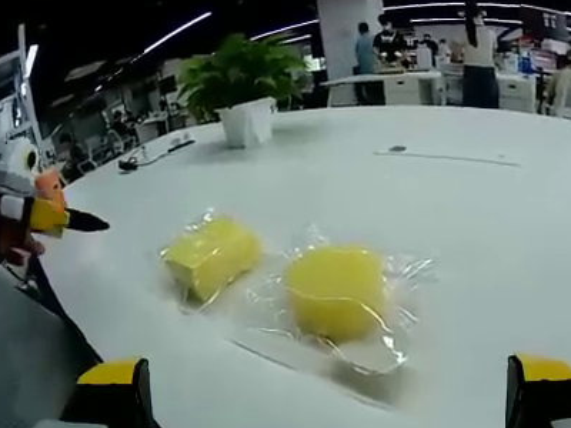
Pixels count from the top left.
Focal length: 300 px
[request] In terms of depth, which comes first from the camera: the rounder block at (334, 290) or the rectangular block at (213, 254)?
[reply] the rounder block
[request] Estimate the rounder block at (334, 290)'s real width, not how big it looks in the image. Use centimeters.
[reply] 8 cm
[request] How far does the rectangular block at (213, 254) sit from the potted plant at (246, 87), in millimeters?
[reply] 594 mm
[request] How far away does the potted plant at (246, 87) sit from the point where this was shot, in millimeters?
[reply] 714 mm
